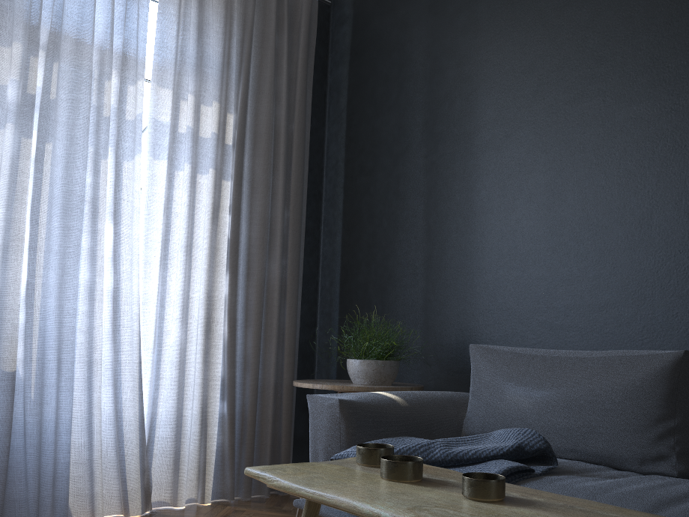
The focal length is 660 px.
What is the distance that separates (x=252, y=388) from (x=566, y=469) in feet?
5.87

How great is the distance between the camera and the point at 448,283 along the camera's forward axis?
124 inches

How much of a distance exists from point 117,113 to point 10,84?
0.44 m

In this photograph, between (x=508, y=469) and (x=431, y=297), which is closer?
(x=508, y=469)

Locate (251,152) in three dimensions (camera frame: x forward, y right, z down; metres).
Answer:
(3.53, -0.49, -0.56)

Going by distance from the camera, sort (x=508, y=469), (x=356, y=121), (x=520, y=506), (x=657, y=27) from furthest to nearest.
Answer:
1. (x=356, y=121)
2. (x=657, y=27)
3. (x=508, y=469)
4. (x=520, y=506)

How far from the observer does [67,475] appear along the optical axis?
2740 millimetres

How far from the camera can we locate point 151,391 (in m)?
3.05

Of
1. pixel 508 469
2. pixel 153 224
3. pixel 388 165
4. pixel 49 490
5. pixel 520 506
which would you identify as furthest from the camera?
pixel 388 165

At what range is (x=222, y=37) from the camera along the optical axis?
137 inches

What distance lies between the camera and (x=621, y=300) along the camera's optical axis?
97.6 inches

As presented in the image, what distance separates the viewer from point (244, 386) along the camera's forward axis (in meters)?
3.38

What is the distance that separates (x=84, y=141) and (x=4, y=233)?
51 centimetres

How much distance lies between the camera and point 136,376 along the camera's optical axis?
9.82 ft

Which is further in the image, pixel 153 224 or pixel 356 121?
pixel 356 121

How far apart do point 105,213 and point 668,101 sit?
236cm

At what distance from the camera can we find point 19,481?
2.68 metres

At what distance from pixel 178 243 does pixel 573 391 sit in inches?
75.3

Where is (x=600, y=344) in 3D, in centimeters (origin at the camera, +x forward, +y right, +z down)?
(252, 98, 33)

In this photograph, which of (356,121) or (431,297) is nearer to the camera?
(431,297)

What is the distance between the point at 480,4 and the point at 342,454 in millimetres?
2260

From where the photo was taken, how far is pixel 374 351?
2781mm

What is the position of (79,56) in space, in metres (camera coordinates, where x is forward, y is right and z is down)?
(2.97, -1.16, -0.89)
